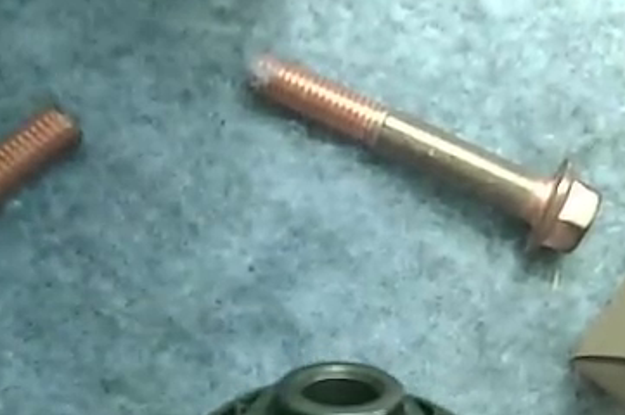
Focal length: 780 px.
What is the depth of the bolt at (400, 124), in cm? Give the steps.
Physical size ≈ 7.1 cm
Endpoints: (278, 59), (591, 226)
Size in pixels = sqrt((591 - 278)^2 + (226 - 59)^2) = 355 px
Depth = focal length * physical size / size in pixels = 780 * 7.1 / 355 = 15.6 cm
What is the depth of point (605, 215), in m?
0.167
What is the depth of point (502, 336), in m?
0.162
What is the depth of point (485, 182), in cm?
15.7
